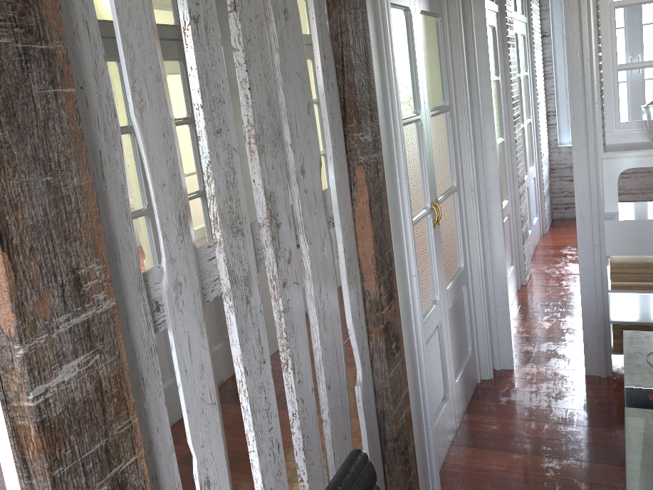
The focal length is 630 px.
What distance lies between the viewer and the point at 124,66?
3.55 feet

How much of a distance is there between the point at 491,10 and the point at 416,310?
270 cm

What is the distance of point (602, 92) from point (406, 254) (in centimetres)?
174

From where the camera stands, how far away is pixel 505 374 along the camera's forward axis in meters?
3.59

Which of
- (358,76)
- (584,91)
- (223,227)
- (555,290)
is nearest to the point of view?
(223,227)

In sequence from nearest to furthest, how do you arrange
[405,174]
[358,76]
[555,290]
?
[358,76] < [405,174] < [555,290]

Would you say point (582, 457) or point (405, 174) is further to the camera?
point (582, 457)

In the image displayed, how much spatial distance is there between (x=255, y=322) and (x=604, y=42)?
9.05ft

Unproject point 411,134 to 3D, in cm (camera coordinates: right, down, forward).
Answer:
(35, -46, 259)

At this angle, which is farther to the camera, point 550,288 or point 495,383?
point 550,288

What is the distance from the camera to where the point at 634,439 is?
1601 millimetres

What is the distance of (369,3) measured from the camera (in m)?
2.02

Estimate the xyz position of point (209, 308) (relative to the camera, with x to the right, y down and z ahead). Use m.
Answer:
(-0.71, 0.38, 3.86)

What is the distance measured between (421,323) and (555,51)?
5.28m

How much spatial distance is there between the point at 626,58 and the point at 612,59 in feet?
0.23

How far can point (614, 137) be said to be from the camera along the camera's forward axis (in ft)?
11.1

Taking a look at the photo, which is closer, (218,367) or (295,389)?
(295,389)

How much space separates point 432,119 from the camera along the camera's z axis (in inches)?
114

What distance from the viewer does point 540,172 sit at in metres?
6.22

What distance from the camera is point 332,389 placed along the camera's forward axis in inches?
71.9

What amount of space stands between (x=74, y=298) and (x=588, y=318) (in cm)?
305

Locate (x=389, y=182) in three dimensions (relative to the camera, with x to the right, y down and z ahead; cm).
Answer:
(22, -22, 216)

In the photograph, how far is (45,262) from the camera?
2.89ft
